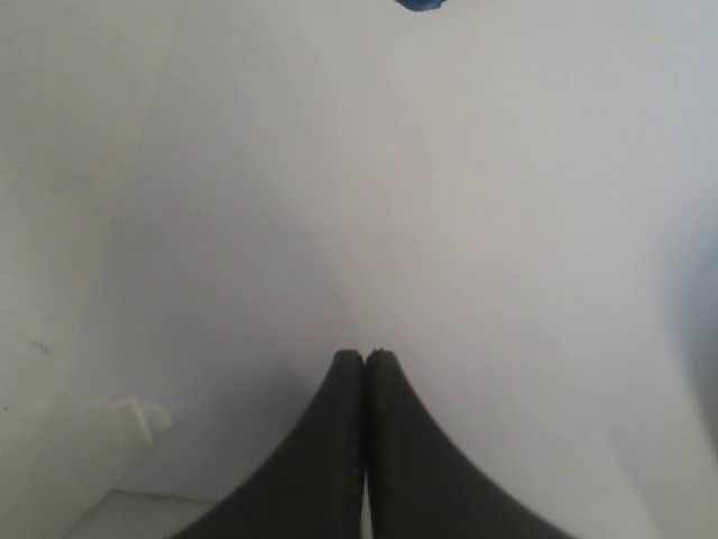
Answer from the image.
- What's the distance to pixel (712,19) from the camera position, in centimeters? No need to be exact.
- approximately 23 centimeters
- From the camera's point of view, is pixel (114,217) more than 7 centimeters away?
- yes
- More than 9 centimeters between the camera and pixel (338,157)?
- yes
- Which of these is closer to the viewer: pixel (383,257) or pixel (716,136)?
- pixel (383,257)
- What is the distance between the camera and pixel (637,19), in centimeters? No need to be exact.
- approximately 20 centimeters
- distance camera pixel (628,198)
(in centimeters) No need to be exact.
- approximately 18 centimeters
